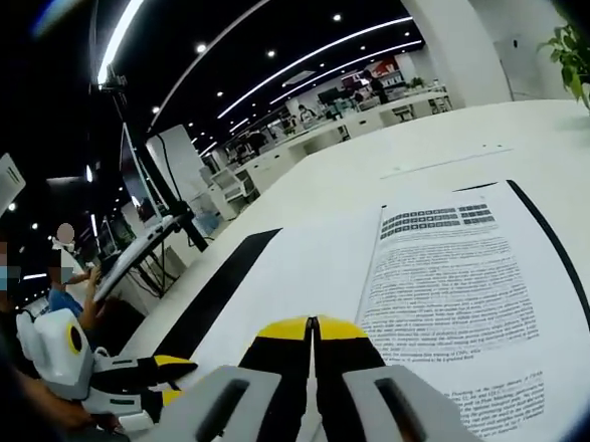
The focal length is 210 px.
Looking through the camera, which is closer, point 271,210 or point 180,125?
point 271,210

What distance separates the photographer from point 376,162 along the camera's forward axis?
0.46 meters

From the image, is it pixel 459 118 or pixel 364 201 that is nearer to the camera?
pixel 364 201

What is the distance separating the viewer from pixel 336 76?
5.19 metres

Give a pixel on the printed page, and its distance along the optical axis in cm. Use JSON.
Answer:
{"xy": [451, 280], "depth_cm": 12.1}

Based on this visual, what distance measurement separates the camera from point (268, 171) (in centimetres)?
266.3

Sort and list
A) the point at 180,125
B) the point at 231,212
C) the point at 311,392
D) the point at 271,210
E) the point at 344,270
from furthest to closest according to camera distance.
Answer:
the point at 180,125, the point at 231,212, the point at 271,210, the point at 344,270, the point at 311,392

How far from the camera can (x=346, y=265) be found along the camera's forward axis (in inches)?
8.16

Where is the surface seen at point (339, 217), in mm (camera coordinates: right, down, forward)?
(66, -5, 311)

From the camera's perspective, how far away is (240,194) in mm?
3093

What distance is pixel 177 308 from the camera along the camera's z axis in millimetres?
322

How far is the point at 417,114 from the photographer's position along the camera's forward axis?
3.56m

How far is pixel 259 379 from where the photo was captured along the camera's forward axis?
2.04 inches

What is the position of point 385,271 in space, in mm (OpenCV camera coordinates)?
(79, 44, 170)

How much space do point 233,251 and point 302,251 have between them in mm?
197

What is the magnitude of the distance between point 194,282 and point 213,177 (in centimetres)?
314.7

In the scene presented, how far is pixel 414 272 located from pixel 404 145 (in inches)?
18.16

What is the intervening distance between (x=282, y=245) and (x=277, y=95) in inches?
247.98
